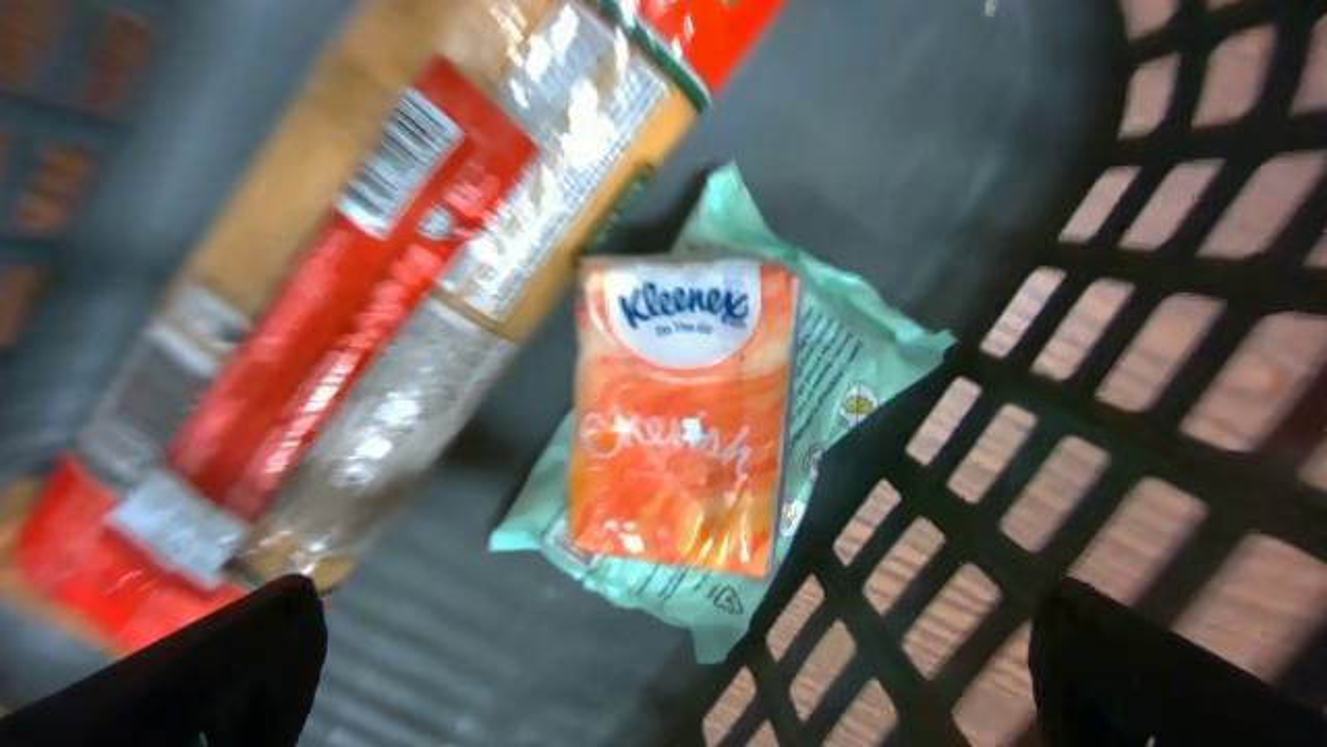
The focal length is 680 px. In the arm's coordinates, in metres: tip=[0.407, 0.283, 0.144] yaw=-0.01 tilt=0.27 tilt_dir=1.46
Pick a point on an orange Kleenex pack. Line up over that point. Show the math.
Orange Kleenex pack: pixel (685, 416)
Going straight down, the gripper lands at: (654, 462)
Offset right in the picture ≈ 0.007 m
Offset up in the picture ≈ 0.011 m
Picture right, in the arm's axes = (cos(yaw), sin(yaw)) = (cos(-0.01), sin(-0.01)) = (1.000, -0.010)
Picture up, in the arm's axes = (-sin(yaw), cos(yaw)) = (0.010, 1.000)
Move = offset right · picture right + offset up · picture up = 0.007 · (1.000, -0.010) + 0.011 · (0.010, 1.000) = (0.007, 0.011) m
Goal = tip + move = (0.407, 0.283) + (0.007, 0.011) = (0.414, 0.294) m
Distance to move = √(0.007² + 0.011²) = 0.013 m
Already lined up (within 0.02 m)? 0.013 < 0.02, so yes
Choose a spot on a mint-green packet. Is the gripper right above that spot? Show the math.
Mint-green packet: pixel (861, 341)
Going straight down, the gripper lands at: (654, 462)
Offset right in the picture ≈ 0.057 m
Offset up in the picture ≈ 0.026 m
Picture right, in the arm's axes = (cos(yaw), sin(yaw)) = (cos(-0.01), sin(-0.01)) = (1.000, -0.010)
Picture up, in the arm's axes = (-sin(yaw), cos(yaw)) = (0.010, 1.000)
Move = offset right · picture right + offset up · picture up = 0.057 · (1.000, -0.010) + 0.026 · (0.010, 1.000) = (0.057, 0.025) m
Goal = tip + move = (0.407, 0.283) + (0.057, 0.025) = (0.464, 0.308) m
Distance to move = √(0.057² + 0.025²) = 0.062 m
Lined up (within 0.02 m)? 0.062 ≥ 0.02, so no
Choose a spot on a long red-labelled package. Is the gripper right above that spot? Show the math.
Long red-labelled package: pixel (394, 270)
Going straight down, the gripper lands at: (654, 462)
Offset right in the picture ≈ -0.061 m
Offset up in the picture ≈ 0.044 m
Picture right, in the arm's axes = (cos(yaw), sin(yaw)) = (cos(-0.01), sin(-0.01)) = (1.000, -0.010)
Picture up, in the arm's axes = (-sin(yaw), cos(yaw)) = (0.010, 1.000)
Move = offset right · picture right + offset up · picture up = -0.061 · (1.000, -0.010) + 0.044 · (0.010, 1.000) = (-0.061, 0.045) m
Goal = tip + move = (0.407, 0.283) + (-0.061, 0.045) = (0.346, 0.328) m
Distance to move = √((-0.061)² + 0.045²) = 0.076 m
Lined up (within 0.02 m)? 0.076 ≥ 0.02, so no
